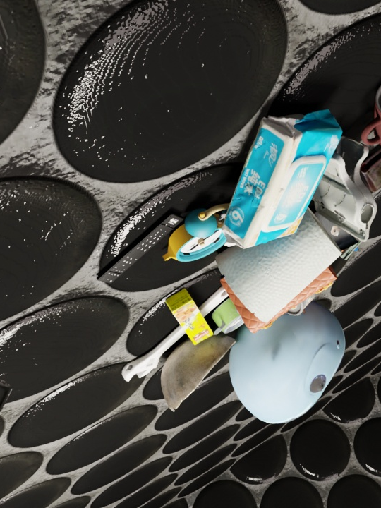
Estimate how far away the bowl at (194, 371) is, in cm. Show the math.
Opposite edges: (229, 336), (168, 407)
Real span ≈ 18.0 cm
Apparent span = √((229 - 168)² + (407 - 336)²) = 94 px
Focal length ≈ 650 px
Distance = focal length × real span / apparent span = 650 × 18.0 / 94 = 124.5 cm
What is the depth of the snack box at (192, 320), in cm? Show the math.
Opposite edges: (174, 293), (203, 340)
Real span ≈ 9.7 cm
Apparent span = √((203 - 174)² + (340 - 293)²) = 55 px
Distance = focal length × real span / apparent span = 650 × 9.7 / 55 = 114.6 cm
